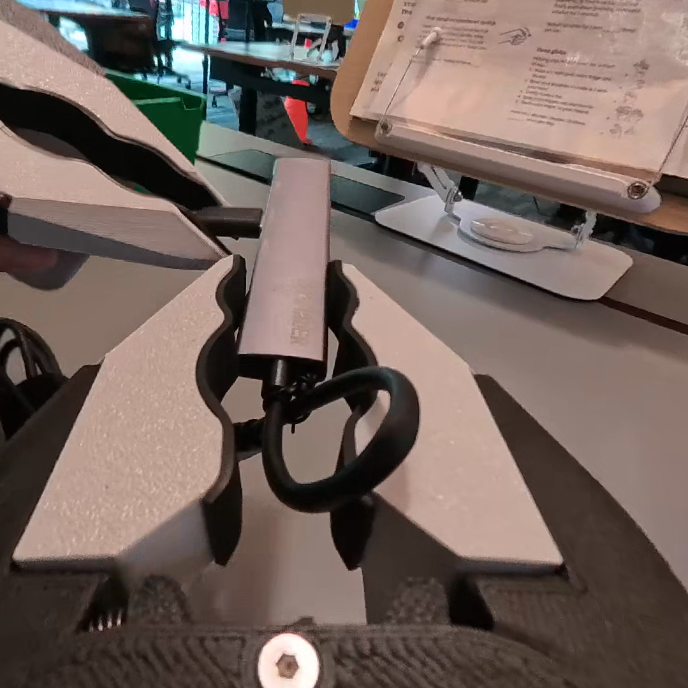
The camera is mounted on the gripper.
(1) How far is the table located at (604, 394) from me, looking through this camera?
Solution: The table located at (604, 394) sits about 34 centimetres away.
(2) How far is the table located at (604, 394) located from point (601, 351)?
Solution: I get 6 centimetres.
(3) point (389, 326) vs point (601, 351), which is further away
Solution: Point (601, 351) is the farther one.
